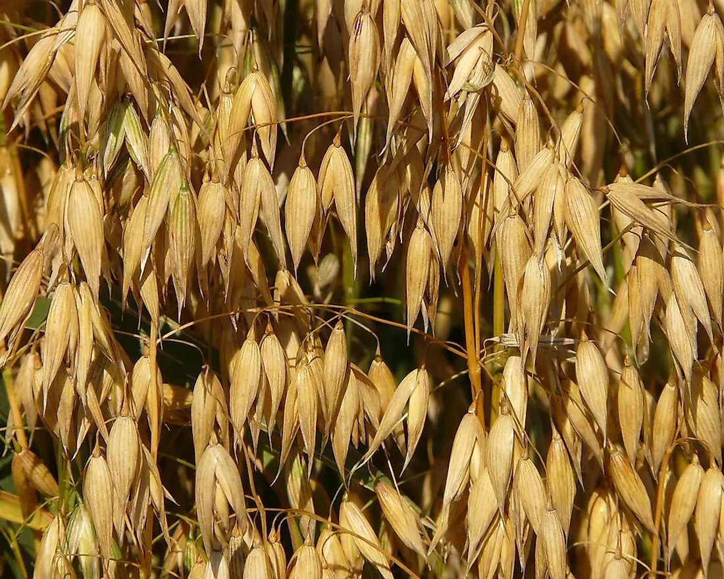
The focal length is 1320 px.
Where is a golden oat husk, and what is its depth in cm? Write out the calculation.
Location: (340, 191)
Edge pixels: (334, 136), (356, 272)
Size in the image = sqrt((356 - 334)^2 + (272 - 136)^2) = 138 px
True size ≈ 2.4 cm
Depth = focal length * true size / size in the image = 1320 * 2.4 / 138 = 23.0 cm
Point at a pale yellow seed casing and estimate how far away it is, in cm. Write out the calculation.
Location: (699, 62)
Edge pixels: (686, 139), (712, 6)
Size in the image = sqrt((712 - 686)^2 + (139 - 6)^2) = 136 px
True size ≈ 2.5 cm
Depth = focal length * true size / size in the image = 1320 * 2.5 / 136 = 24.3 cm
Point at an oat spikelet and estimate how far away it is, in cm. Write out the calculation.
Location: (362, 60)
Edge pixels: (355, 137), (366, 9)
Size in the image = sqrt((366 - 355)^2 + (137 - 9)^2) = 128 px
True size ≈ 2.1 cm
Depth = focal length * true size / size in the image = 1320 * 2.1 / 128 = 21.7 cm
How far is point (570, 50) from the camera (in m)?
0.292
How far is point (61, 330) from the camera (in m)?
0.223
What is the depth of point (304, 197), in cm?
22.9
